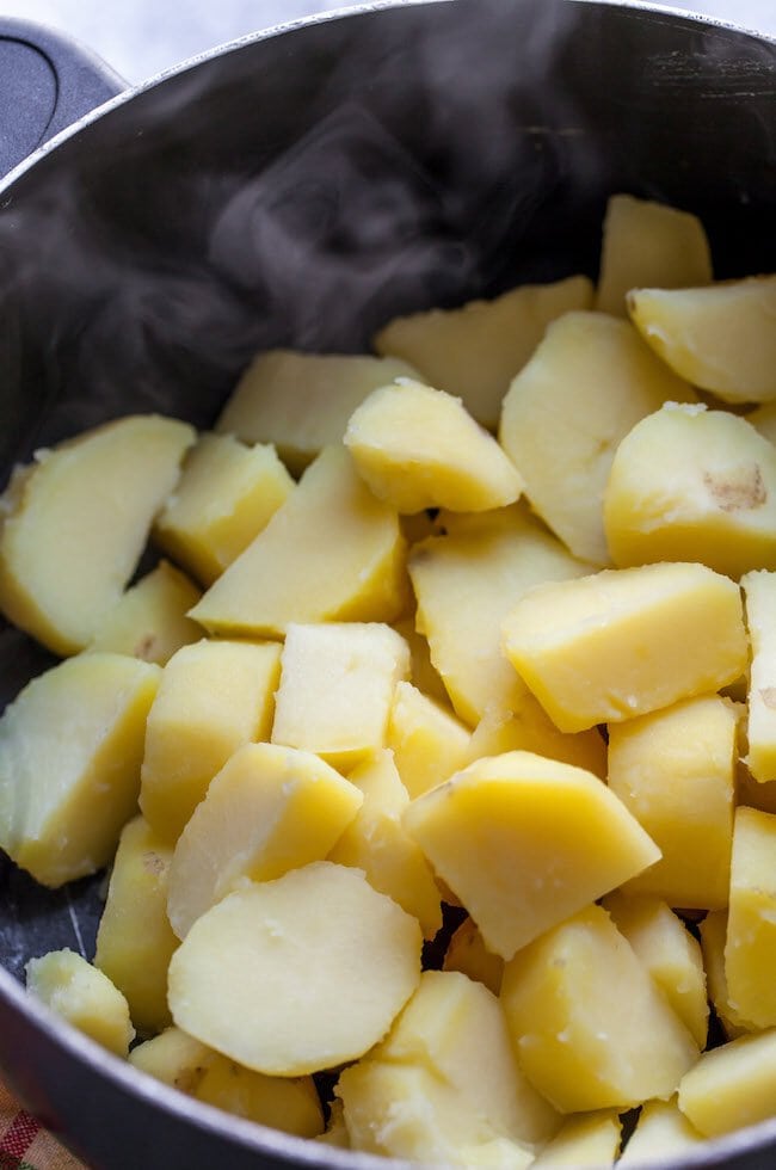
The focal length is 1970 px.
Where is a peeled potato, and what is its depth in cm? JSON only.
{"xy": [297, 971], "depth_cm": 32.7}
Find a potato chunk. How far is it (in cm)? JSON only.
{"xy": [525, 843], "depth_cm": 32.7}
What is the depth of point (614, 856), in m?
0.33
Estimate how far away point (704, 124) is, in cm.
40.6
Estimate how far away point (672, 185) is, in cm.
42.0
